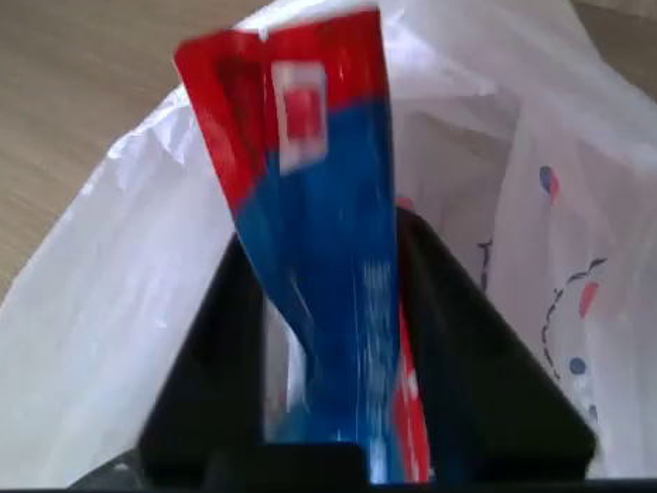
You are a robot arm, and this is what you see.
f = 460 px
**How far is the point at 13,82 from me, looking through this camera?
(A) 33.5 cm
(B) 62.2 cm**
(A)

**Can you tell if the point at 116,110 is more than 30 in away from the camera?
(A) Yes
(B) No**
(B)

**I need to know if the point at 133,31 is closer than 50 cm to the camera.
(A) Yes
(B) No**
(A)

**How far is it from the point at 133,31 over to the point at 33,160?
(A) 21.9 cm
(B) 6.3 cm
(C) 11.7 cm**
(C)

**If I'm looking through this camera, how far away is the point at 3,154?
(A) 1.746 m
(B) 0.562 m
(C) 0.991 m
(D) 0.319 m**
(D)

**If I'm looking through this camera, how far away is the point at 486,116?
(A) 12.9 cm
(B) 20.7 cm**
(B)

